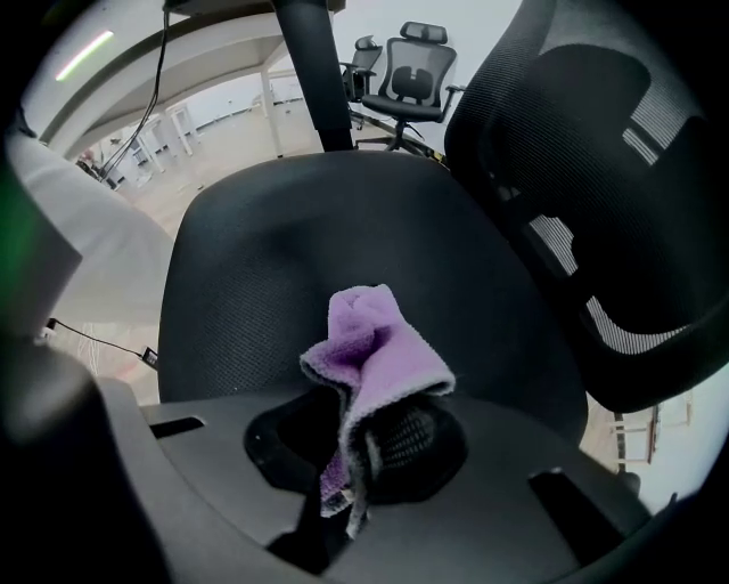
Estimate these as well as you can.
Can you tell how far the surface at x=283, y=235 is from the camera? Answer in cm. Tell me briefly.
Depth: 14.6 centimetres.
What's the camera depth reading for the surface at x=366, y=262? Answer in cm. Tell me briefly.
About 14.4 centimetres from the camera.
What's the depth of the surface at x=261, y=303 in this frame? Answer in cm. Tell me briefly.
That's 12.2 centimetres.
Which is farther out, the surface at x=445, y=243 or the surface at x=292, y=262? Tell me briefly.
the surface at x=445, y=243
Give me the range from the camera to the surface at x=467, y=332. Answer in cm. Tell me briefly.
Close to 13.1 centimetres.
